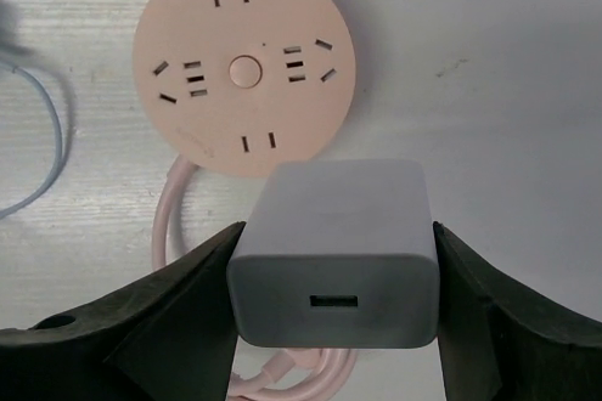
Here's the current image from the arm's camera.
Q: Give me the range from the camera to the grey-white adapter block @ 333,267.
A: 4.5 inches
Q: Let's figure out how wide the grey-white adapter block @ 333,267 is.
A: 1.9 inches
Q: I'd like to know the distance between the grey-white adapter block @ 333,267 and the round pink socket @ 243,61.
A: 5.1 inches
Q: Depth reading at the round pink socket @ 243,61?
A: 8.4 inches
